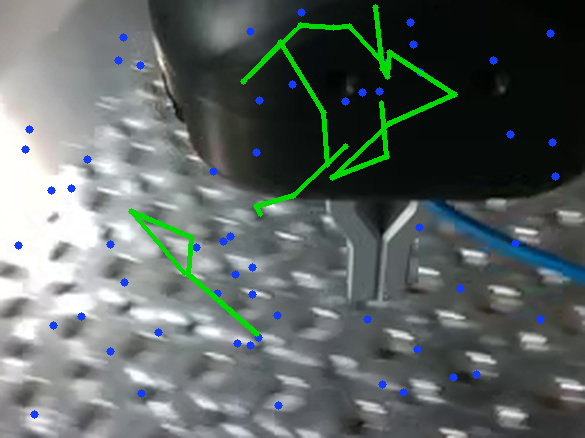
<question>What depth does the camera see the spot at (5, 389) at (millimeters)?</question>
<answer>176</answer>
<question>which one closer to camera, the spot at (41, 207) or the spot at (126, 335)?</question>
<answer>spot at (126, 335)</answer>
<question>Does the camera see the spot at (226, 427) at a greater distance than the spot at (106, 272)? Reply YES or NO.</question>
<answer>NO</answer>
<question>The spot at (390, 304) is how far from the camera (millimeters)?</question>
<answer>174</answer>
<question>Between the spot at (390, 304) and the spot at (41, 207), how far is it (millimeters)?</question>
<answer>112</answer>
